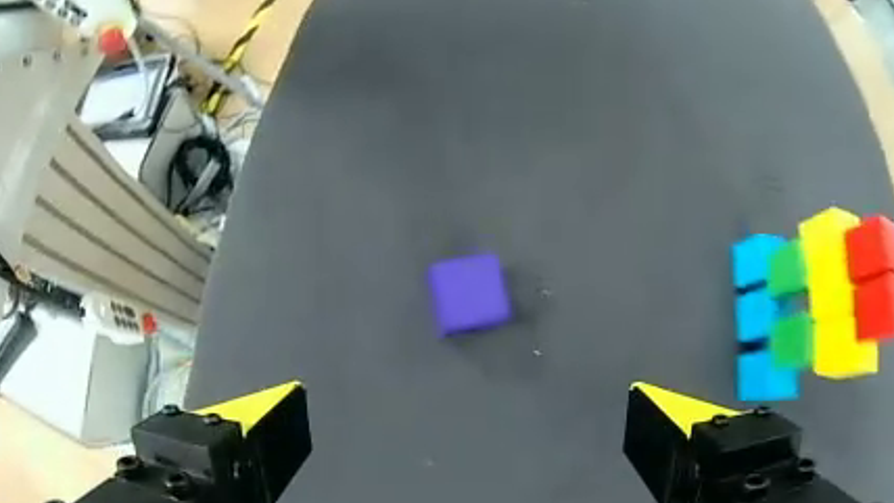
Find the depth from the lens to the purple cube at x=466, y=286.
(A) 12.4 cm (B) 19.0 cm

B

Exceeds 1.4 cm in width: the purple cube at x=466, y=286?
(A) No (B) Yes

B

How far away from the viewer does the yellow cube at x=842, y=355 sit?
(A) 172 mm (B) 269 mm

A

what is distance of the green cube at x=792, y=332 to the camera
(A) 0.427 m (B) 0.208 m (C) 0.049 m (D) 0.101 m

B

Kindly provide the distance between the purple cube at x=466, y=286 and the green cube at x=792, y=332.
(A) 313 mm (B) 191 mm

B

